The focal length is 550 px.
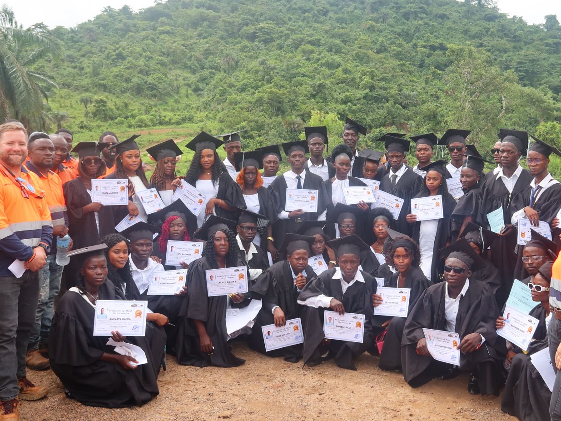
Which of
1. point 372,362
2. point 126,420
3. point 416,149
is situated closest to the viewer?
point 126,420

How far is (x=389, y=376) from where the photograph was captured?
248 inches

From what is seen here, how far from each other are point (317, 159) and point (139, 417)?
5.15 meters

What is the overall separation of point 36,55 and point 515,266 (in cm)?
3020

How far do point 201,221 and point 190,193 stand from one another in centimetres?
54

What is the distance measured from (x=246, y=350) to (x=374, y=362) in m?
1.70

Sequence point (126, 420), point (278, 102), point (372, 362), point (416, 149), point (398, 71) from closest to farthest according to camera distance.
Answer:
point (126, 420)
point (372, 362)
point (416, 149)
point (278, 102)
point (398, 71)

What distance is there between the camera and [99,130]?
37.3 meters

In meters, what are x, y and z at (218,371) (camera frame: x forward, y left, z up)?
(6.57, 0.72, -1.90)

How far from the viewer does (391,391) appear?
5887 mm

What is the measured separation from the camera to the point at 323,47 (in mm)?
52784

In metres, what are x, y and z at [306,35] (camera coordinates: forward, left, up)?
(60.26, -2.98, 19.32)

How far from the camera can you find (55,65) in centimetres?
5334

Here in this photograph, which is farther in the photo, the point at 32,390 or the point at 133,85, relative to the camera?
the point at 133,85

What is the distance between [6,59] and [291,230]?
21880mm

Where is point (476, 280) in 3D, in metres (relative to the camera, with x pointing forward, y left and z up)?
(6.02, -2.23, -0.80)

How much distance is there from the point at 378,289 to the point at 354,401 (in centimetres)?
143

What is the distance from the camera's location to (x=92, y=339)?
5.62 metres

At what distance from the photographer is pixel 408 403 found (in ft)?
18.3

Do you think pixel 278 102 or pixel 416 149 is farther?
pixel 278 102

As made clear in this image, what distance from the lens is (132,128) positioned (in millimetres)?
38175

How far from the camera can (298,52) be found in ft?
170

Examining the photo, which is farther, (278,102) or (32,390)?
(278,102)
